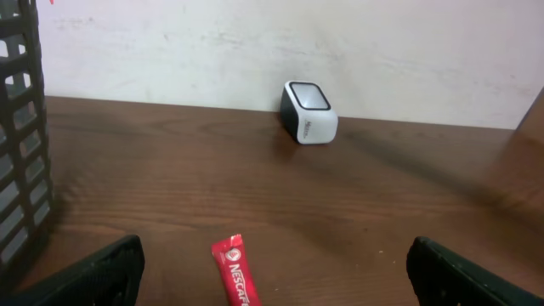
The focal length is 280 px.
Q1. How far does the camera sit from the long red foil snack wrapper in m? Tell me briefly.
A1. Depth: 0.286 m.

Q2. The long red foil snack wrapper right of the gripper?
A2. No.

